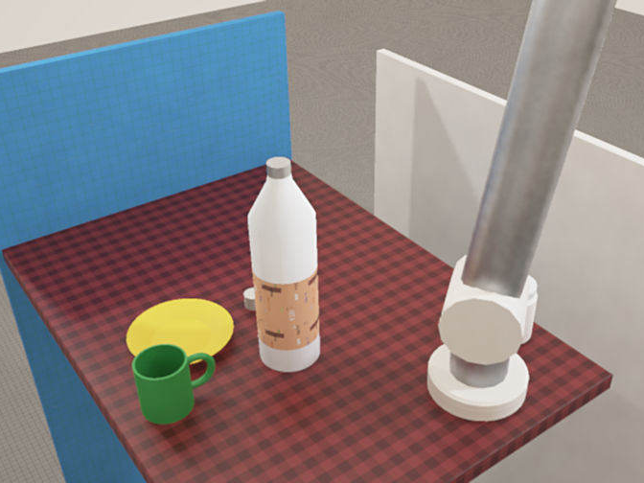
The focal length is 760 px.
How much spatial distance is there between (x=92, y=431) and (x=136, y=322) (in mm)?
634

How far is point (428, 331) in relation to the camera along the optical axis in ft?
3.790

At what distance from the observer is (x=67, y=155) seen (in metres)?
1.368

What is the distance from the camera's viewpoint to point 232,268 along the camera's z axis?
1.307 metres

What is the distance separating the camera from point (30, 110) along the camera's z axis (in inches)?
50.99

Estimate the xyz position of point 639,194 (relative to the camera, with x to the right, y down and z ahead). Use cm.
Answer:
(52.4, -7.8, 123.8)

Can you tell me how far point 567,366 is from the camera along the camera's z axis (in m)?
1.081

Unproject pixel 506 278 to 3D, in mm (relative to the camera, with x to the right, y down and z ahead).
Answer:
(219, 44, 898)

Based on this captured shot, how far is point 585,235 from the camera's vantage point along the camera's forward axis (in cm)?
136.6

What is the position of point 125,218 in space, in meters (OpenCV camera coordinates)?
(-0.373, -0.044, 1.457)

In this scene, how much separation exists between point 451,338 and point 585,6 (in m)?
0.426

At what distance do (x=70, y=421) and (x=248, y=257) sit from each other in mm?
615

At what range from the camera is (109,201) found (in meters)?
1.457

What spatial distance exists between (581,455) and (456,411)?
71.7 cm

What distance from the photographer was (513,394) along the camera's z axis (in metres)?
0.989

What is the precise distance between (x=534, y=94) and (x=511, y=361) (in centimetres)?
41.8

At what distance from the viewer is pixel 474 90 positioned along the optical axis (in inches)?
58.73

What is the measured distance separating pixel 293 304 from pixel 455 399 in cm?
24.7
